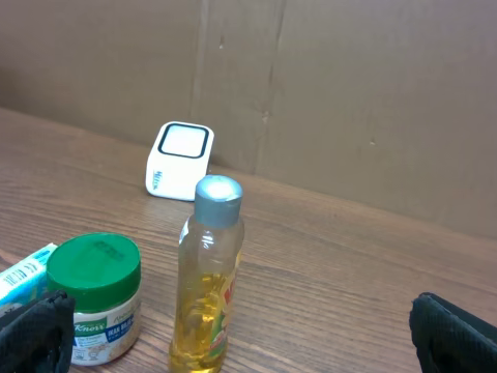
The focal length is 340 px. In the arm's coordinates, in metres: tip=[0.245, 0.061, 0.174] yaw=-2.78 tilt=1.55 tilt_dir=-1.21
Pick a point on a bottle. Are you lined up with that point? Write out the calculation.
Bottle: at (213, 231)
Going straight down, the gripper lands: below the image
Gap right in the image ≈ -0.016 m
Gap up in the image ≈ 0.112 m
Image right, in the arm's axes = (cos(yaw), sin(yaw)) = (cos(-2.78), sin(-2.78)) = (-0.935, -0.354)
Image up, in the arm's axes = (-sin(yaw), cos(yaw)) = (0.354, -0.935)
Move = gap right × image right + gap up × image up = -0.016 × (-0.935, -0.354) + 0.112 × (0.354, -0.935) = (0.055, -0.099) m
Goal = tip + move = (0.245, 0.061) + (0.055, -0.099) = (0.300, -0.038) m
Distance to move = √(0.055² + (-0.099)²) = 0.113 m
Lined up (within 0.02 m)? 0.113 ≥ 0.02, so no
